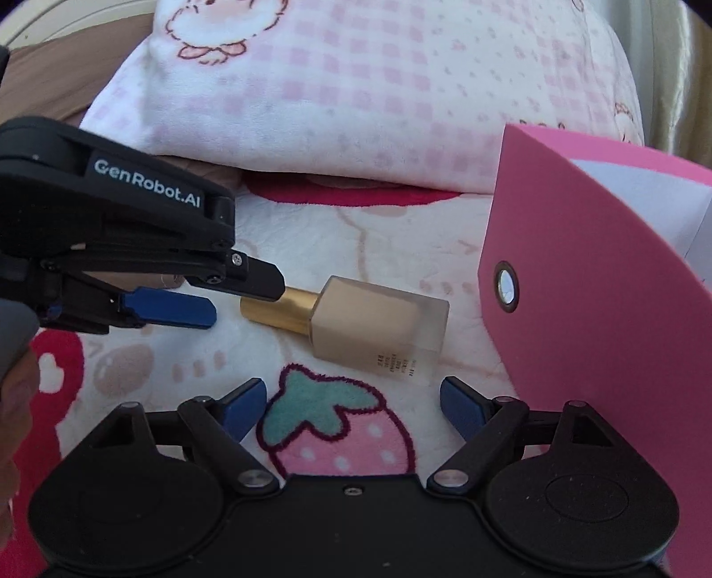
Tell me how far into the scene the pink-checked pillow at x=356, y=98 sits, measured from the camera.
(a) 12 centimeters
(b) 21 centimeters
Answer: b
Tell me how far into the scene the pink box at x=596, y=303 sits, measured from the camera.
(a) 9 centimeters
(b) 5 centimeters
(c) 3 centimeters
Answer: a
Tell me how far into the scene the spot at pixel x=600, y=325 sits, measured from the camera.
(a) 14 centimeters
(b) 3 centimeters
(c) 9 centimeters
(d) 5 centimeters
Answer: c
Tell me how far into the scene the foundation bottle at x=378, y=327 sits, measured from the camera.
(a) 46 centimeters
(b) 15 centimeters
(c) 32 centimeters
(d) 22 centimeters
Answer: b
